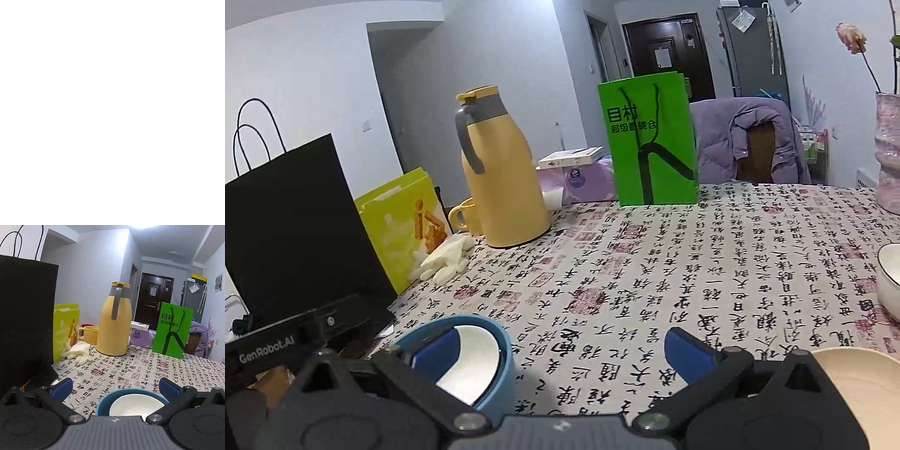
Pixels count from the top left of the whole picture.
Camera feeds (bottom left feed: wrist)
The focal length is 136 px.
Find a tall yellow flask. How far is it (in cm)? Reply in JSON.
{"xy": [115, 324], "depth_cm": 54.5}
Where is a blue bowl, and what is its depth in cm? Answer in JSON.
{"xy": [105, 403], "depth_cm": 23.0}
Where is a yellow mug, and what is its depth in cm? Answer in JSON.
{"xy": [89, 334], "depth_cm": 67.1}
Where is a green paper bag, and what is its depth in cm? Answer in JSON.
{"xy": [173, 332], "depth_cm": 66.5}
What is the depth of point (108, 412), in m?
0.226
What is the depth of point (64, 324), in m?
0.474
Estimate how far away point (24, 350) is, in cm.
29.3
